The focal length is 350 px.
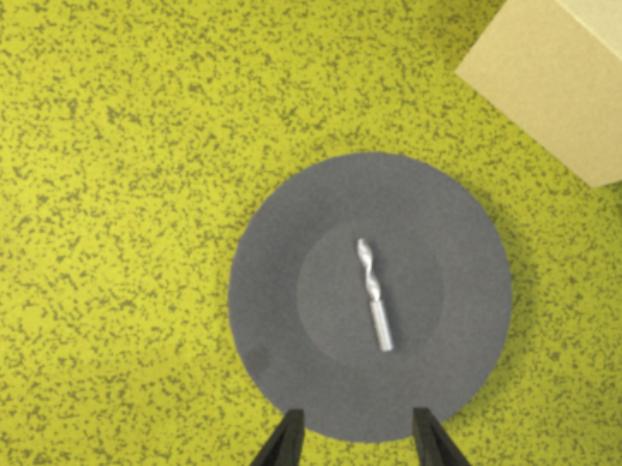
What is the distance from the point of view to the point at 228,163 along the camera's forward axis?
0.793 ft

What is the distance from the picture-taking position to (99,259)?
9.20 inches

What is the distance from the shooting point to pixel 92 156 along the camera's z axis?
24.0 cm

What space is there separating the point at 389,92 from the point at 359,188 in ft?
0.255

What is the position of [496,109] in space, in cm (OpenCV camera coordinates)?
(14.1, -9.2, 25.0)

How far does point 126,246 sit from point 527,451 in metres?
0.309

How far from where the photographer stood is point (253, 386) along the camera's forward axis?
0.744ft

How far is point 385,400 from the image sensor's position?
0.215m

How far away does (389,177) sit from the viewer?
0.225 m

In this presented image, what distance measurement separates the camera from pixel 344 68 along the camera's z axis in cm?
25.0

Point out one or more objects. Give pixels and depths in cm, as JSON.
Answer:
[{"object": "plate", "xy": [327, 297], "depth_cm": 23.0}]

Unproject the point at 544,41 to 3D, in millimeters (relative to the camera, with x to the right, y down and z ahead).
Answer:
(132, -107, 186)

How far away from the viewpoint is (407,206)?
0.232m

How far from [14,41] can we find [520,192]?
34.4 centimetres
